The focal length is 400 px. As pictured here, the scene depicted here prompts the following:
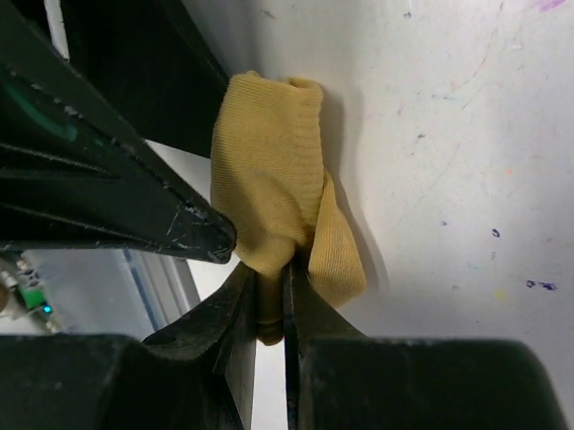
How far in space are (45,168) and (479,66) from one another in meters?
0.102

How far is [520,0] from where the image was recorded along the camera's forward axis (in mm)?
78

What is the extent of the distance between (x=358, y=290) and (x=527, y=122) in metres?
0.069

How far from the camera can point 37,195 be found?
0.344ft

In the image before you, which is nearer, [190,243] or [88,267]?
[190,243]

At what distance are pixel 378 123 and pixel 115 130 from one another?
0.068m

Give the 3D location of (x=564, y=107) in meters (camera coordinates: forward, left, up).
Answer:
(0.080, -0.056, 0.022)

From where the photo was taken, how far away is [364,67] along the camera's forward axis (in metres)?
0.107

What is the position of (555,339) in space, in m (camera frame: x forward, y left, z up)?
(0.099, -0.067, -0.031)

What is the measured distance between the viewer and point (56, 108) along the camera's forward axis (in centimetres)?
8.2

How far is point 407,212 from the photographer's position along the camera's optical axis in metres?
0.115

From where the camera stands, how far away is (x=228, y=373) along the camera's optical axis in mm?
63

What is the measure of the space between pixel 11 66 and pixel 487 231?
110mm

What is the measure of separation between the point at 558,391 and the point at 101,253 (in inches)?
12.79

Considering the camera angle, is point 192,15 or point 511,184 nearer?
point 511,184

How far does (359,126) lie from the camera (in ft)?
0.378

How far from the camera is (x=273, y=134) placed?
0.370ft

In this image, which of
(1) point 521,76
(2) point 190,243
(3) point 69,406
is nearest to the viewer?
(3) point 69,406

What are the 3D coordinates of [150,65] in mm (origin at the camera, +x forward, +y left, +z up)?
(130, 45, 49)

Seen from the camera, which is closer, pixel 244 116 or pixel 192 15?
pixel 244 116

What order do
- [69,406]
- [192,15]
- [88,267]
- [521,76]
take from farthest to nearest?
[88,267]
[192,15]
[521,76]
[69,406]

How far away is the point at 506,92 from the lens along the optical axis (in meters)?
0.086
